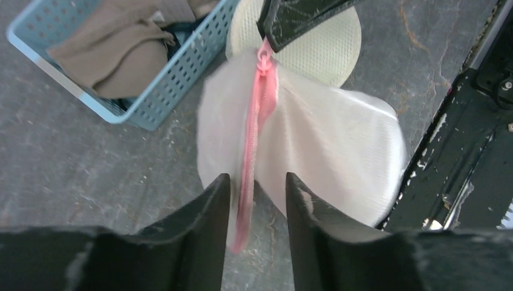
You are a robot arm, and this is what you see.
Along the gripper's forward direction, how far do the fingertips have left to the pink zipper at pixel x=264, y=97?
Approximately 3.5 cm.
